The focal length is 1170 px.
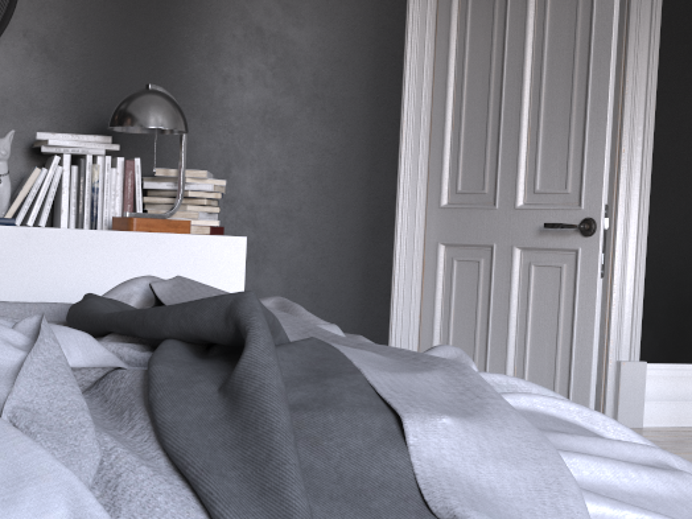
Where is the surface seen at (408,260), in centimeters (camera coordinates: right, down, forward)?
(30, 1, 568)

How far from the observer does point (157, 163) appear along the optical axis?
5.21 metres

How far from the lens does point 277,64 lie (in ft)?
17.7

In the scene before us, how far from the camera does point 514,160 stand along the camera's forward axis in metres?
5.25

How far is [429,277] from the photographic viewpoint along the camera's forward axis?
5.67m

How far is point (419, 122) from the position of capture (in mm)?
5675

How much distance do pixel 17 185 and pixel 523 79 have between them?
225 centimetres

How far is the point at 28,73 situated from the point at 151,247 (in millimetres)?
1066

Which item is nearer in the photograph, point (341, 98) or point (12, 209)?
point (12, 209)

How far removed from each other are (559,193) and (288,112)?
1.28 m

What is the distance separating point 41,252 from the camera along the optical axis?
4388 millimetres

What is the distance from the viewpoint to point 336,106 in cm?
552

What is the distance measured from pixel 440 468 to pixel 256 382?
25 centimetres

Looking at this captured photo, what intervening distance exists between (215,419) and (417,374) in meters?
0.38

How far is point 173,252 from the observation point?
180 inches

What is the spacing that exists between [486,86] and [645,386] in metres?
1.83

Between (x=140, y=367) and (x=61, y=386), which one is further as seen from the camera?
(x=140, y=367)

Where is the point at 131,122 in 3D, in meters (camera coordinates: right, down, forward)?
(-0.83, -0.53, 4.49)

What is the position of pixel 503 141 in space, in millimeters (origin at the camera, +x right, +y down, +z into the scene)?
(694, -520, 5301)

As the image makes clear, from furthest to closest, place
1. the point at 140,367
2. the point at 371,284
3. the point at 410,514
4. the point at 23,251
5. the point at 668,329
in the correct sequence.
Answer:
the point at 668,329
the point at 371,284
the point at 23,251
the point at 140,367
the point at 410,514

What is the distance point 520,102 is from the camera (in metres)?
5.22

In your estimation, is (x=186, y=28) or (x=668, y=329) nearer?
(x=186, y=28)

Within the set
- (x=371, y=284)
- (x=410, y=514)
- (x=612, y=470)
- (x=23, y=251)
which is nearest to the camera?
(x=410, y=514)
